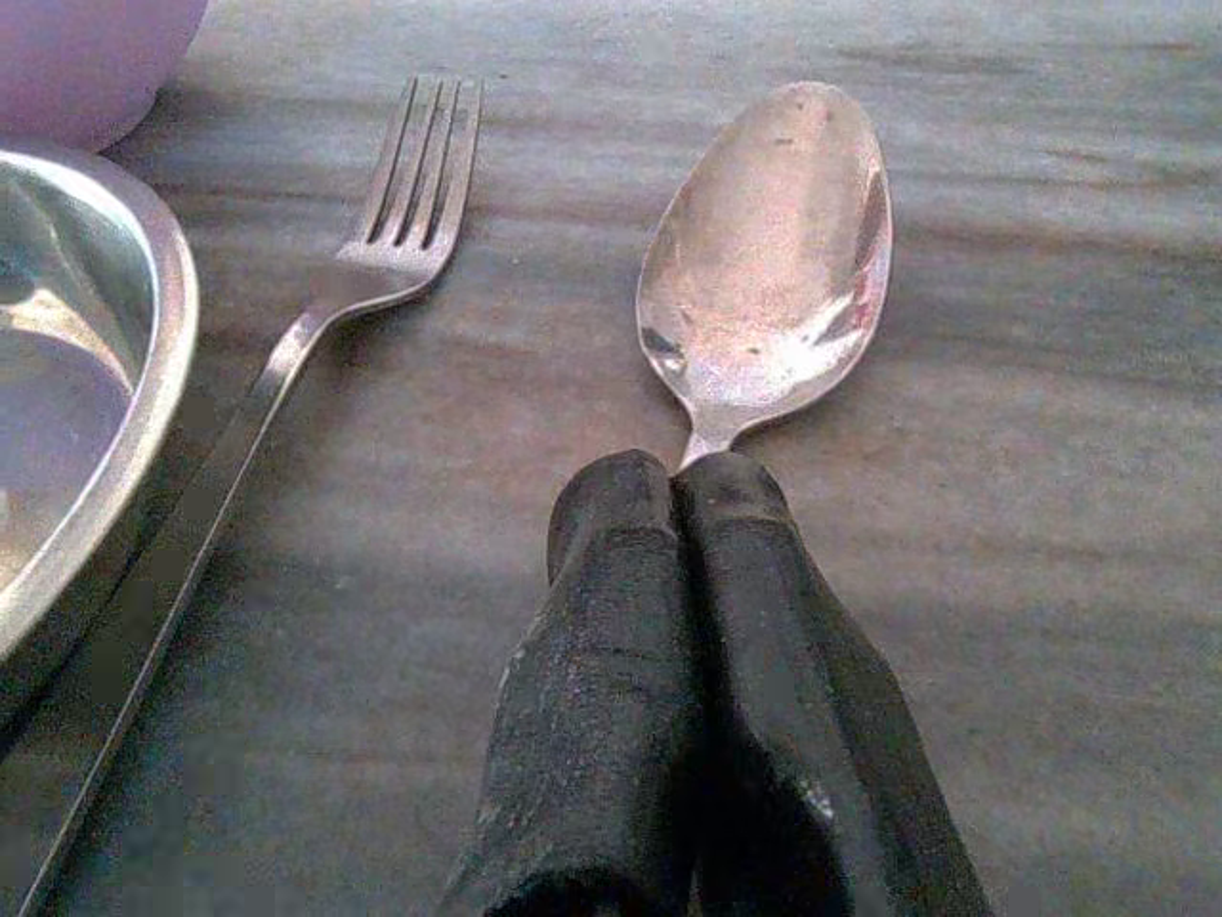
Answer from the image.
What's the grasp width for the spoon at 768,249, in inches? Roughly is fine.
about 2 inches
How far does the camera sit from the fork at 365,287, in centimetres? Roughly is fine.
about 13 centimetres
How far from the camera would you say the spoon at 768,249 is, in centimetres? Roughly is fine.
about 13 centimetres
